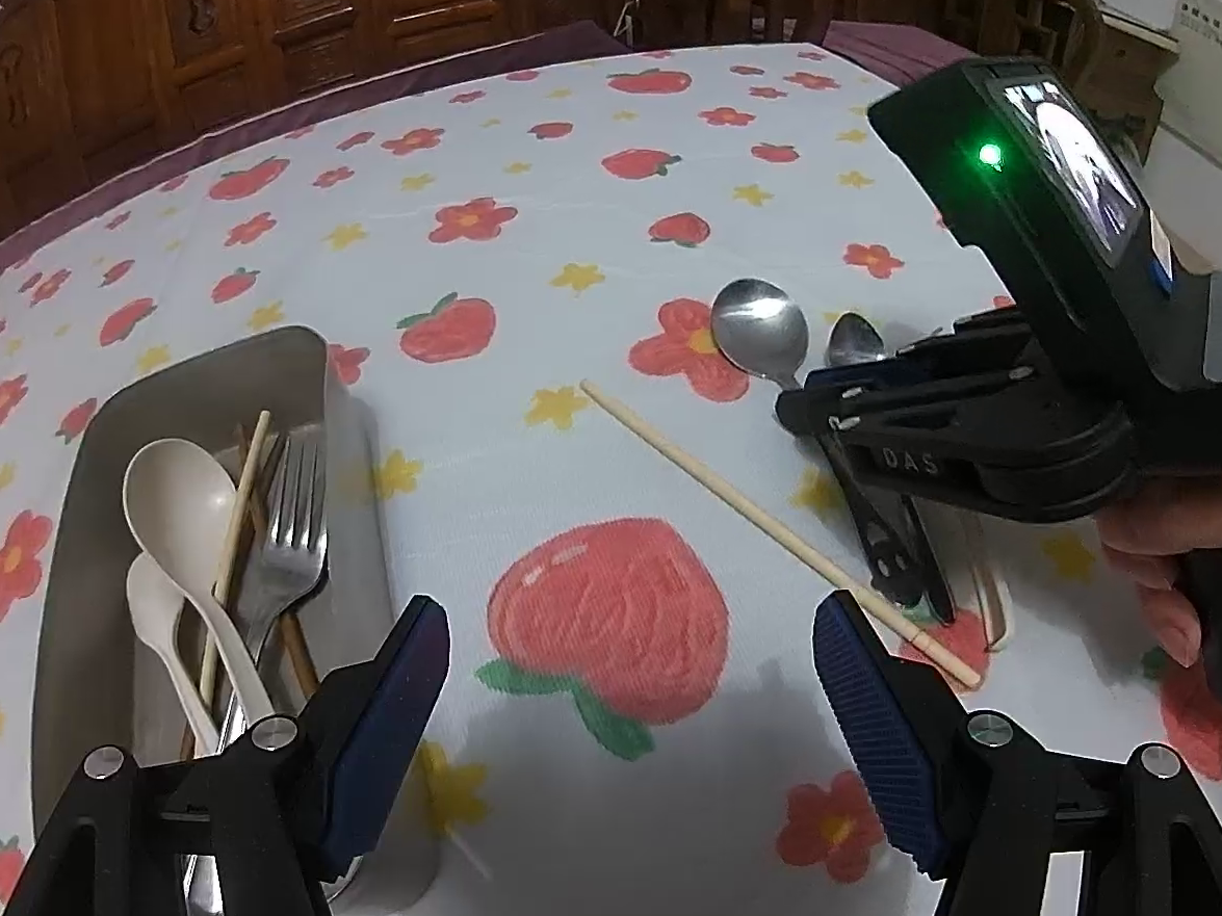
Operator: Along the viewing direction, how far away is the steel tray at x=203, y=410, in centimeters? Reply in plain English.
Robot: The camera is separated from the steel tray at x=203, y=410 by 23.1 centimeters.
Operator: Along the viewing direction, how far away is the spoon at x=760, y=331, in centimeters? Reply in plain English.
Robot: The camera is separated from the spoon at x=760, y=331 by 26.8 centimeters.
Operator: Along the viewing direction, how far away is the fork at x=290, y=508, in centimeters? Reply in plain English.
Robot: The camera is separated from the fork at x=290, y=508 by 22.4 centimeters.
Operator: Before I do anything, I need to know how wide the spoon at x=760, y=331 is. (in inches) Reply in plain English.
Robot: Measured across, the spoon at x=760, y=331 comes to 1.8 inches.
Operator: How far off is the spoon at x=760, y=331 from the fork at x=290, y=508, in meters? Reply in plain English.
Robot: Measured point to point, the fork at x=290, y=508 and the spoon at x=760, y=331 are 0.207 meters apart.
